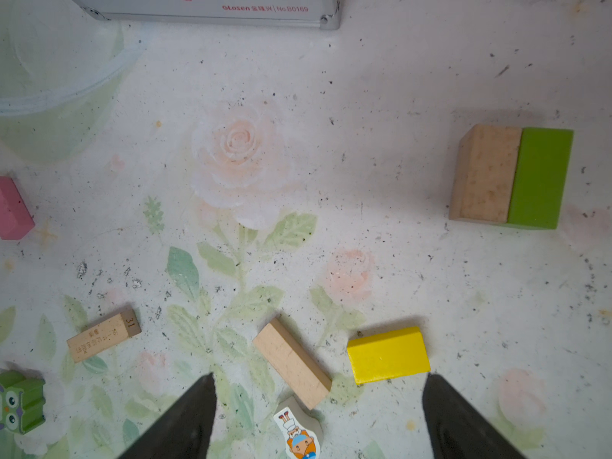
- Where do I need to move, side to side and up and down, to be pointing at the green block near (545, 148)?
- right 148 mm; up 64 mm
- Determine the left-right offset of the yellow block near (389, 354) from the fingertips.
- right 57 mm
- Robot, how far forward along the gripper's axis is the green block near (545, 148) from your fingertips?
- 111 mm
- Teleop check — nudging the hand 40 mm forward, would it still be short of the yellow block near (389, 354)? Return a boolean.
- true
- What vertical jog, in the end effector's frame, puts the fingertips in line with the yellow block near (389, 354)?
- down 78 mm
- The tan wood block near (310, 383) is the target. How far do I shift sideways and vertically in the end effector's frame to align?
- left 6 mm; down 109 mm
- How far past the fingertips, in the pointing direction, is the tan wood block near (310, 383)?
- 83 mm
